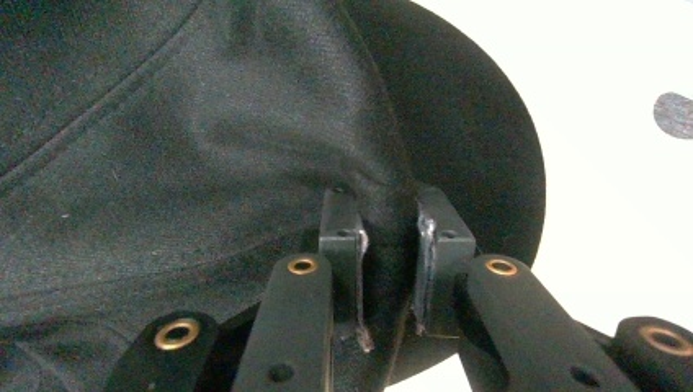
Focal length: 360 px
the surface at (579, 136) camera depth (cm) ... 32.6
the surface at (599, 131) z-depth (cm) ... 32.3
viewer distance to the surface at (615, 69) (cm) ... 32.6
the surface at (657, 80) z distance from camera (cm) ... 31.9
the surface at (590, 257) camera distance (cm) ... 31.5
